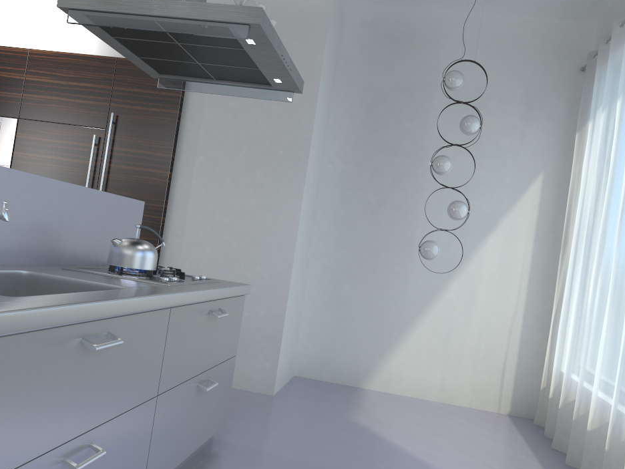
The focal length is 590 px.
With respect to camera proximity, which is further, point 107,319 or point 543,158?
point 543,158

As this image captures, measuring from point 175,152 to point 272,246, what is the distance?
1109 millimetres

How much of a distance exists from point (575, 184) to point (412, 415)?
7.47 ft

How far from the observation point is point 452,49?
5379 mm

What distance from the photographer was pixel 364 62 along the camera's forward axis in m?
5.50

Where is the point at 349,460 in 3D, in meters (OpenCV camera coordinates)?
(0.21, 1.29, 3.37)

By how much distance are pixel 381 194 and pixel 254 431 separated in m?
2.57

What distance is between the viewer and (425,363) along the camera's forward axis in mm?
5262

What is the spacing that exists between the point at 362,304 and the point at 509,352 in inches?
53.1

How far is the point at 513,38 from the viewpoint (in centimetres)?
530

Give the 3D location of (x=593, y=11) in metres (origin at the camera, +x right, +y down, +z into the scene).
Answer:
(2.37, -1.88, 4.99)

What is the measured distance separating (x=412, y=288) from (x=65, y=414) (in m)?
3.97

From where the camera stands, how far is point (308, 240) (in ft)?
16.9

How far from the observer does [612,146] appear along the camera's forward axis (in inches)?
157

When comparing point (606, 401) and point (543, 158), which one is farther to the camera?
point (543, 158)

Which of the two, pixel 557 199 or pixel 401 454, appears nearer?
pixel 401 454

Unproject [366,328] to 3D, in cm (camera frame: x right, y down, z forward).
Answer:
(49, 85, 536)

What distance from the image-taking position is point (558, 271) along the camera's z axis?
15.9 feet

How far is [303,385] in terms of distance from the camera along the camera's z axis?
16.8ft

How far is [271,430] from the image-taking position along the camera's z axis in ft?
12.2

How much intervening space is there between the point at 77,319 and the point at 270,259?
3.04m

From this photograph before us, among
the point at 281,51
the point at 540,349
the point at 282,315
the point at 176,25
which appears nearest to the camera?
the point at 176,25

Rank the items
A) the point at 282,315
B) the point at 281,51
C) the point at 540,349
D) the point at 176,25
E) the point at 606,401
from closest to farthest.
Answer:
the point at 176,25
the point at 281,51
the point at 606,401
the point at 282,315
the point at 540,349
